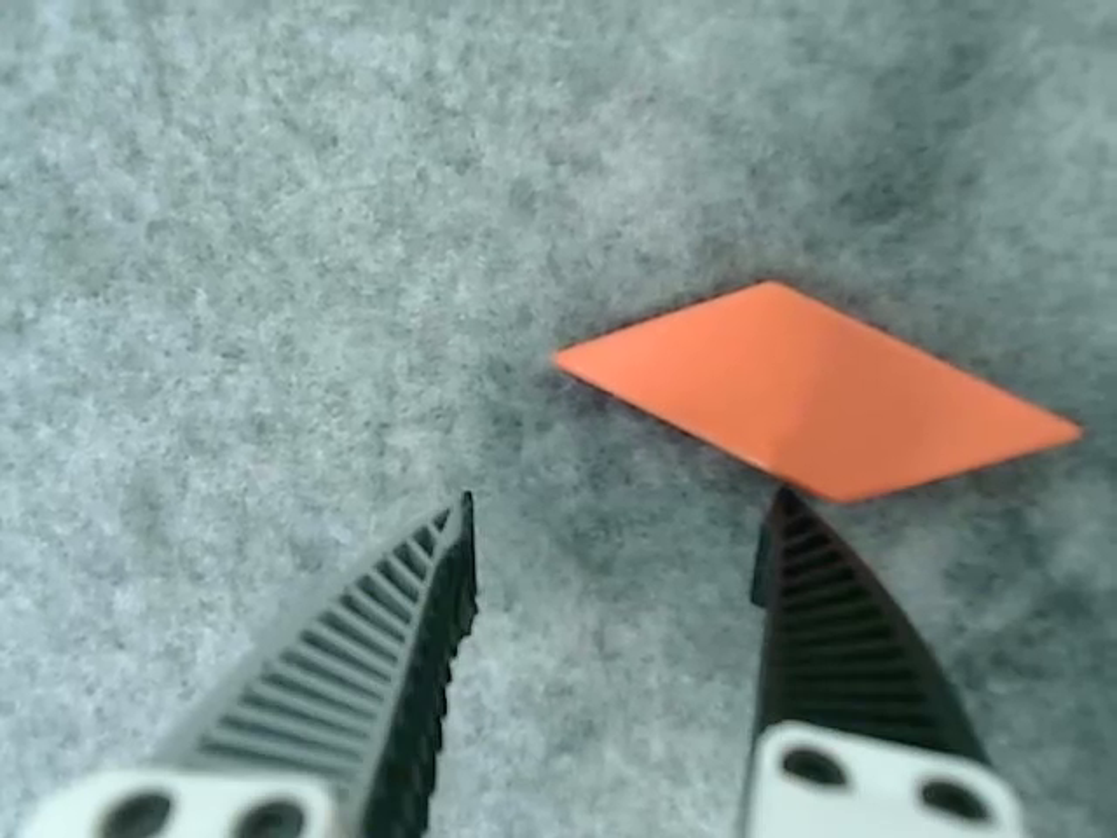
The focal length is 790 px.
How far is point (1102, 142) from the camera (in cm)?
11.4
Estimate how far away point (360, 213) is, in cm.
12.8
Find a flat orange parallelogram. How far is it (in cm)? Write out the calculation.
Pixel: (812, 393)
Edges: (777, 478), (853, 318)
Size in the image = sqrt((853 - 777)**2 + (478 - 318)**2) = 177 px
Real size ~ 2.6 cm
Depth = focal length * real size / size in the image = 790 * 2.6 / 177 = 11.6 cm
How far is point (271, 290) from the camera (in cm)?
13.1
